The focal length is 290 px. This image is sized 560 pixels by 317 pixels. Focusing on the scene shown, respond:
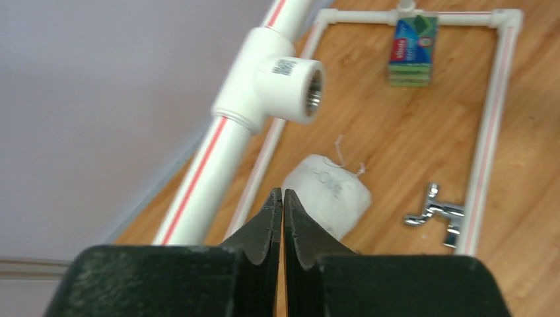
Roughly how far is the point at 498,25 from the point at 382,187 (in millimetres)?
383

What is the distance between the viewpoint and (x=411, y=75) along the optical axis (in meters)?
0.545

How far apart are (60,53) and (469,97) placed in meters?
0.690

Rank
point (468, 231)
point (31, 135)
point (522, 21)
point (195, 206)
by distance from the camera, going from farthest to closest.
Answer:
point (522, 21) → point (31, 135) → point (468, 231) → point (195, 206)

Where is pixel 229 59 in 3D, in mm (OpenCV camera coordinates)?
(-127, -231, 649)

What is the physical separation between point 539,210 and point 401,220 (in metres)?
0.193

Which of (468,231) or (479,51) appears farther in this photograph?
(479,51)

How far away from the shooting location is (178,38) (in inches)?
21.37

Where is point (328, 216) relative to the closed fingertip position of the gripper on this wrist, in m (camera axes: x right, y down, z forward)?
(0.065, 0.063, 0.268)

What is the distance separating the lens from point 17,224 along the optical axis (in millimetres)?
524

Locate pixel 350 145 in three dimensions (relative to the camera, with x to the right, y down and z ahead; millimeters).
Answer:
(130, -31, 562)

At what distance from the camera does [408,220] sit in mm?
469

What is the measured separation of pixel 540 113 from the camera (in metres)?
0.470

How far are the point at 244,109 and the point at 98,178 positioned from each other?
551 mm

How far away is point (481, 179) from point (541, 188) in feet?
0.283

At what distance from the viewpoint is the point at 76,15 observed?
16.54 inches

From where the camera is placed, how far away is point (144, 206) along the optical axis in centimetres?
67.8

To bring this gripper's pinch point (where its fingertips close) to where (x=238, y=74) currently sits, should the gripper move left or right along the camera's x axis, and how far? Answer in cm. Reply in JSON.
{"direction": "left", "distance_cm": 2.8}

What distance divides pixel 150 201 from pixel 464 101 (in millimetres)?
699

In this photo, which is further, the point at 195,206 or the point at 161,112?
the point at 161,112

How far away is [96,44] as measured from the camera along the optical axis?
1.498ft

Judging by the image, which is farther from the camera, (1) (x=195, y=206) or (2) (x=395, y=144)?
(2) (x=395, y=144)

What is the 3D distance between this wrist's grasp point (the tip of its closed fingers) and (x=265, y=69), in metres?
0.079

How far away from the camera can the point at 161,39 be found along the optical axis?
1.712ft

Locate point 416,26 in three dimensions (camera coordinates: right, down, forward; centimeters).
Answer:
(25.0, -25.6, 53.9)

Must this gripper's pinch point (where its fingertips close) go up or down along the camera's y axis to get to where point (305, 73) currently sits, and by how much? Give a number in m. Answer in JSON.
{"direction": "up", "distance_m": 0.069}

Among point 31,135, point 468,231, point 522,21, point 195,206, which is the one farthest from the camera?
point 522,21
